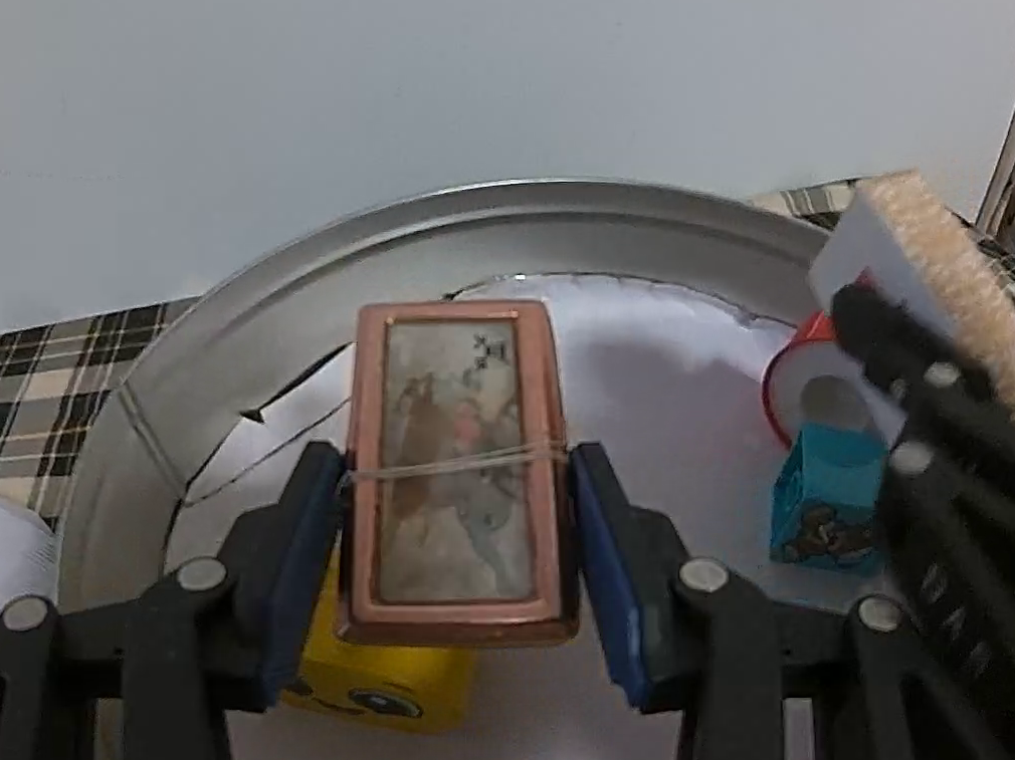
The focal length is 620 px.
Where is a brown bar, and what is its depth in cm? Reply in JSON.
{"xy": [450, 557], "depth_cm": 10.0}
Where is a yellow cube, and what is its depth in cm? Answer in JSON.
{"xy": [411, 689], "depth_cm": 10.7}
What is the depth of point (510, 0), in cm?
26.2
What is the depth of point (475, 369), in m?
0.124
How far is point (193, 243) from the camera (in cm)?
29.2
